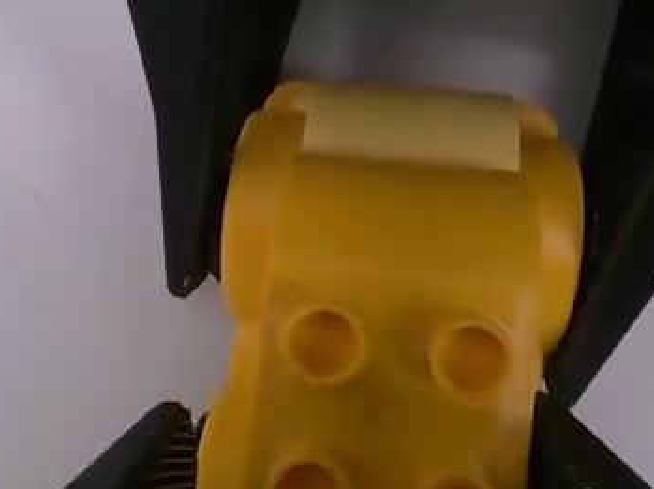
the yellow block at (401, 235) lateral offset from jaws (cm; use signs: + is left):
-0.6
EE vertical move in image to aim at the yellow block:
up
